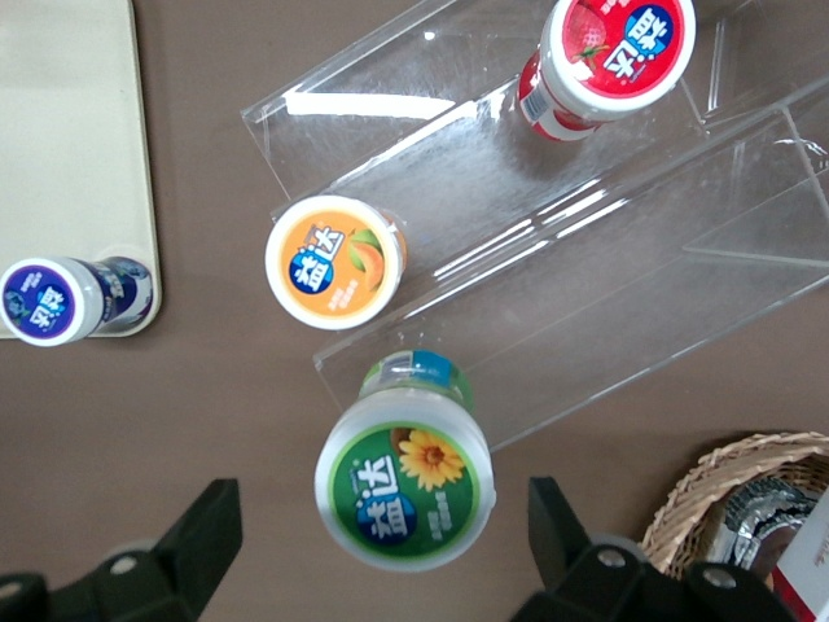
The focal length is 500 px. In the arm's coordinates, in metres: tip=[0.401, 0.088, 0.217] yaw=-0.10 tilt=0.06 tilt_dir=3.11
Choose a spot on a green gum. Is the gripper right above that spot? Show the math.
Green gum: at (403, 482)
Going straight down, the gripper lands at: (388, 483)
Error right in the image ~ 0.006 m
Error up in the image ~ 0.005 m
Image right, in the arm's axes = (cos(yaw), sin(yaw)) = (cos(-0.10), sin(-0.10)) = (0.995, -0.100)
Image up, in the arm's axes = (-sin(yaw), cos(yaw)) = (0.100, 0.995)
Move = error right * image right + error up * image up = 0.006 * (0.995, -0.100) + 0.005 * (0.100, 0.995) = (0.006, 0.004) m
Target = tip + move = (0.401, 0.088) + (0.006, 0.004) = (0.407, 0.092) m
Distance to move = sqrt(0.006**2 + 0.004**2) = 0.007 m
Lined up (within 0.02 m)? 0.007 < 0.02, so yes
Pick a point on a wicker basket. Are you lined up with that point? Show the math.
Wicker basket: at (709, 487)
Going straight down, the gripper lands at: (388, 483)
Error right in the image ~ 0.190 m
Error up in the image ~ -0.092 m
Image right, in the arm's axes = (cos(yaw), sin(yaw)) = (cos(-0.10), sin(-0.10)) = (0.995, -0.100)
Image up, in the arm's axes = (-sin(yaw), cos(yaw)) = (0.100, 0.995)
Move = error right * image right + error up * image up = 0.190 * (0.995, -0.100) + (-0.092) * (0.100, 0.995) = (0.180, -0.111) m
Target = tip + move = (0.401, 0.088) + (0.180, -0.111) = (0.581, -0.023) m
Distance to move = sqrt(0.180**2 + (-0.111)**2) = 0.211 m
Lined up (within 0.02 m)? 0.211 >= 0.02, so no
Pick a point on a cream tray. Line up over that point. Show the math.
Cream tray: at (71, 128)
Going straight down, the gripper lands at: (388, 483)
Error right in the image ~ -0.257 m
Error up in the image ~ 0.165 m
Image right, in the arm's axes = (cos(yaw), sin(yaw)) = (cos(-0.10), sin(-0.10)) = (0.995, -0.100)
Image up, in the arm's axes = (-sin(yaw), cos(yaw)) = (0.100, 0.995)
Move = error right * image right + error up * image up = -0.257 * (0.995, -0.100) + 0.165 * (0.100, 0.995) = (-0.239, 0.190) m
Target = tip + move = (0.401, 0.088) + (-0.239, 0.190) = (0.162, 0.278) m
Distance to move = sqrt((-0.239)**2 + 0.190**2) = 0.305 m
Lined up before the move (within 0.02 m)? 0.305 >= 0.02, so no
